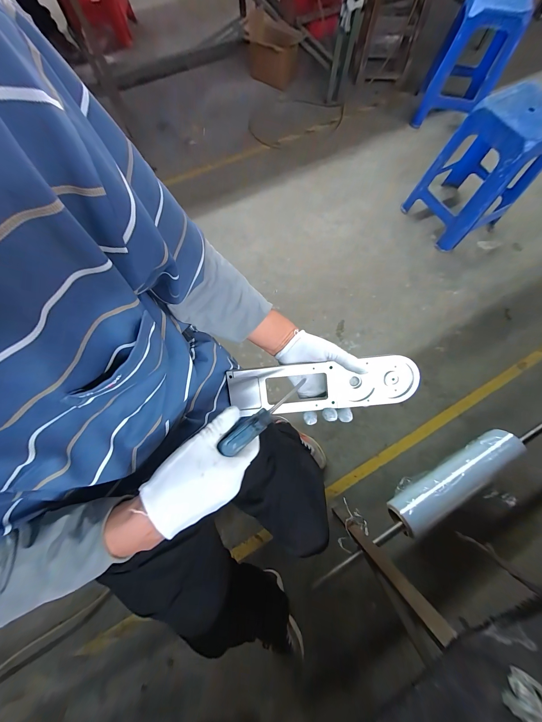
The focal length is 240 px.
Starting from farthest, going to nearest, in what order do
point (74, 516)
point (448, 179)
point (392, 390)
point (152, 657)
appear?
point (448, 179) → point (152, 657) → point (392, 390) → point (74, 516)

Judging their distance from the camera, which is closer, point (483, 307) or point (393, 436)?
point (393, 436)

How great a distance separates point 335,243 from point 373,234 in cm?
19.1

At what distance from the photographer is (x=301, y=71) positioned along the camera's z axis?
1299 mm

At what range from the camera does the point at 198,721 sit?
0.667 m

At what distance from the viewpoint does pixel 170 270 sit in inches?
9.15

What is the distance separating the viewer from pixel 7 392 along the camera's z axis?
0.508ft

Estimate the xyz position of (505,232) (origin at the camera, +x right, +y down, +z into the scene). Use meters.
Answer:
(1.039, -0.567, 1.073)

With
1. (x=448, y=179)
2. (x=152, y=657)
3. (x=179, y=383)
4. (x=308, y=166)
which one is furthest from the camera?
(x=308, y=166)

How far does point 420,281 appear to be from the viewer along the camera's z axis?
1083 mm

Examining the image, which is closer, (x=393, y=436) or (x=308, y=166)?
(x=393, y=436)

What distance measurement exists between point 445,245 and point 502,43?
2.626 feet

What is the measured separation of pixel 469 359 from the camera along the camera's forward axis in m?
0.964

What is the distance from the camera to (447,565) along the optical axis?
0.679m

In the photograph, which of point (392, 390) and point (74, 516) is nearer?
point (74, 516)

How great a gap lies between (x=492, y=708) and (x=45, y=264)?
1.891 ft

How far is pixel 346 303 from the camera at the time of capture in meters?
1.093

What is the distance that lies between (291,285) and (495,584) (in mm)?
1164

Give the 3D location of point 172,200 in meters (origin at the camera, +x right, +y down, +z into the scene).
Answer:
(-0.102, -0.165, 0.250)

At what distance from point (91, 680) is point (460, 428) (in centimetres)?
141.3

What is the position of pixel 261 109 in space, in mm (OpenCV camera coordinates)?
(-57, -1435, 1381)

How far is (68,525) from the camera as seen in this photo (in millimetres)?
230

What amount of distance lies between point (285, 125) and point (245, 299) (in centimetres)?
160.2
